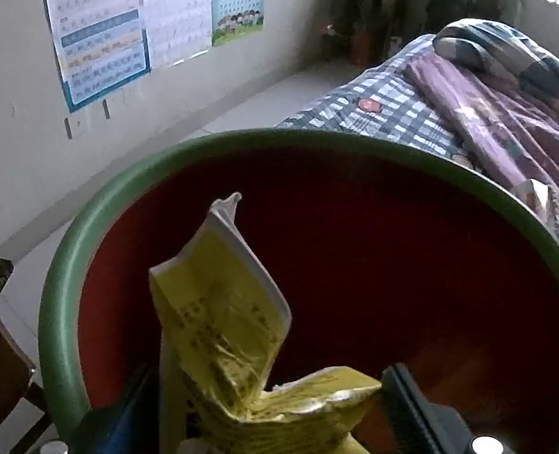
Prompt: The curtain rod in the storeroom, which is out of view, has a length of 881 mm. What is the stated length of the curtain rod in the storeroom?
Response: 881 mm

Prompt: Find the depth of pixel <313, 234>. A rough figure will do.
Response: 256 mm

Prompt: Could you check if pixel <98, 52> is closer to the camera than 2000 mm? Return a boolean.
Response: True

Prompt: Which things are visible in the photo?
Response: A round container, a crumpled yellow wrapper or sheet, papers on a wall, and patterned fabrics

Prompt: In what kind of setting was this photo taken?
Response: The photo was taken indoors, in a room with pale walls and a light floor.

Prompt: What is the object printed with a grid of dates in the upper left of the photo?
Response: A wall calendar

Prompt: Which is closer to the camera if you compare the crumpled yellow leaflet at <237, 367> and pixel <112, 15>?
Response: The crumpled yellow leaflet at <237, 367>

